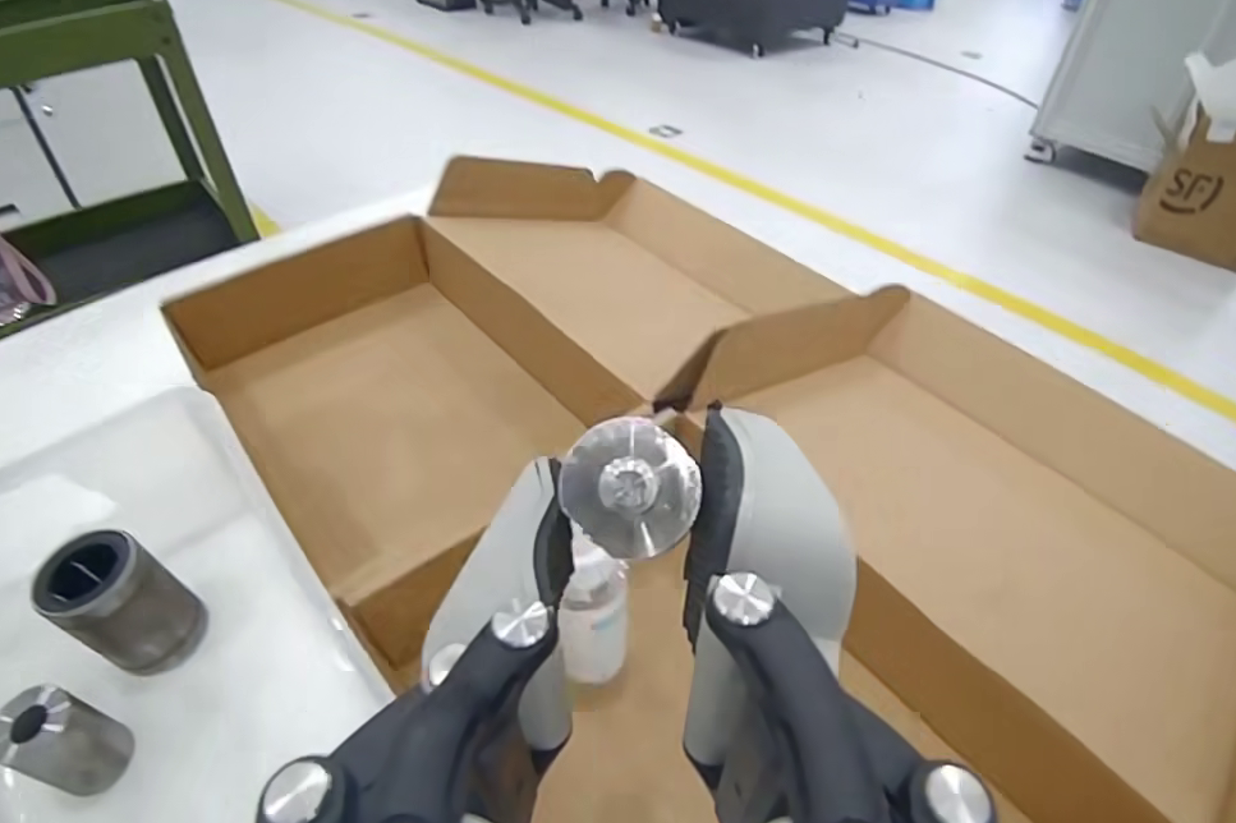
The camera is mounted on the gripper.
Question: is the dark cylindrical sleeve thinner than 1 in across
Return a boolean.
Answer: False

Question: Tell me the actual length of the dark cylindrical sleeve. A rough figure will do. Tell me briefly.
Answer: Maybe 3 in.

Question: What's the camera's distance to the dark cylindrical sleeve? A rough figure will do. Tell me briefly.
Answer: The depth is 11 in.

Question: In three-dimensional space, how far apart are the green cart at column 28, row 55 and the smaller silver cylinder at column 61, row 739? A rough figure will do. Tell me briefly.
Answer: approx 30 in

